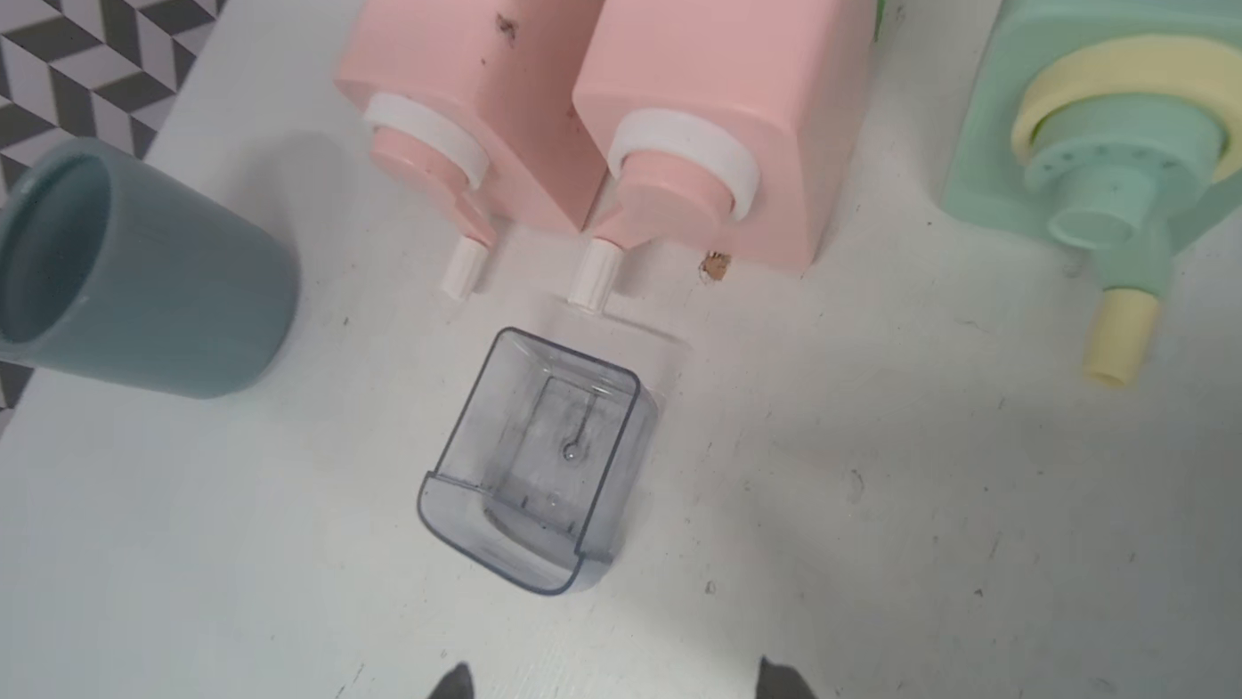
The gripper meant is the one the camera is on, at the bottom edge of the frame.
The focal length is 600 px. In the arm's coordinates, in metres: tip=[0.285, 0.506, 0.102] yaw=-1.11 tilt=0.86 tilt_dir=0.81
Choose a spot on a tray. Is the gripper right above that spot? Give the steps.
Tray: pixel (537, 474)
Spot straight below the gripper: (693, 631)
Error right in the picture ~ -0.047 m
Error up in the picture ~ 0.042 m
Picture right, in the arm's axes = (cos(yaw), sin(yaw)) = (cos(-1.11), sin(-1.11)) = (0.445, -0.896)
Picture up, in the arm's axes = (-sin(yaw), cos(yaw)) = (0.896, 0.445)
Move = error right * picture right + error up * picture up = -0.047 * (0.445, -0.896) + 0.042 * (0.896, 0.445) = (0.017, 0.061) m
New position = tip + move = (0.285, 0.506) + (0.017, 0.061) = (0.302, 0.567) m
Distance to move = sqrt(0.017**2 + 0.061**2) = 0.063 m
Lined up (within 0.02 m)? 0.063 >= 0.02, so no
